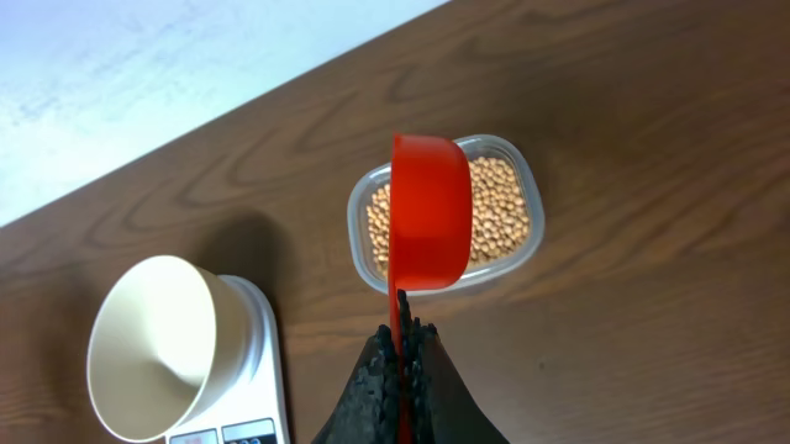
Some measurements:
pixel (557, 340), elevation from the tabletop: 0.00 metres
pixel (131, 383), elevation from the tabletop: 0.07 metres
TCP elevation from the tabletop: 0.29 metres
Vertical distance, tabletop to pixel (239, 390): 0.03 metres
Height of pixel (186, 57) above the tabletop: 0.11 metres
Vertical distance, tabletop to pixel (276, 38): 0.07 metres
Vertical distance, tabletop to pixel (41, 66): 0.18 metres
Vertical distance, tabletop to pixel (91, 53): 0.16 metres
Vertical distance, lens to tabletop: 0.38 metres
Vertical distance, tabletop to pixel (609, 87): 0.00 metres
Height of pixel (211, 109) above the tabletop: 0.02 metres
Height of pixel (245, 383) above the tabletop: 0.03 metres
